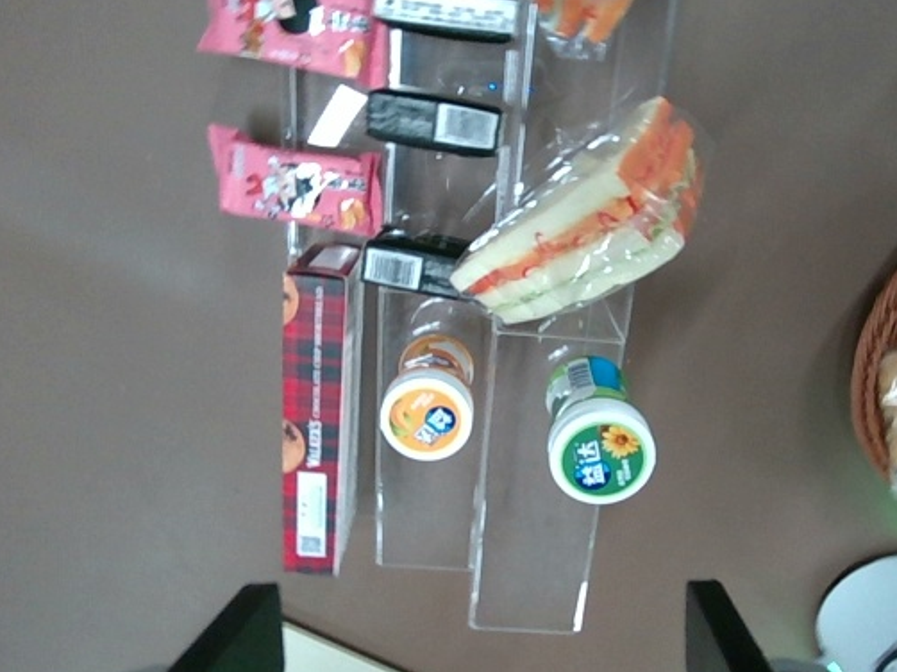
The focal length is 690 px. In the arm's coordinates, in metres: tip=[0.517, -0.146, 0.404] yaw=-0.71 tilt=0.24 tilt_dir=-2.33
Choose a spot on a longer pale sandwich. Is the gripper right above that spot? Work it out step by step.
Longer pale sandwich: pixel (583, 226)
Going straight down, the gripper lands at: (519, 296)
Error right in the picture ≈ 0.030 m
Error up in the picture ≈ 0.046 m
Picture right, in the arm's axes = (cos(yaw), sin(yaw)) = (cos(-0.71), sin(-0.71)) = (0.758, -0.652)
Picture up, in the arm's axes = (-sin(yaw), cos(yaw)) = (0.652, 0.758)
Move = error right × picture right + error up × picture up = 0.030 × (0.758, -0.652) + 0.046 × (0.652, 0.758) = (0.053, 0.015) m
Goal = tip + move = (0.517, -0.146) + (0.053, 0.015) = (0.570, -0.131) m
Length of the move = √(0.053² + 0.015²) = 0.055 m
Lined up (within 0.02 m)? 0.055 ≥ 0.02, so no
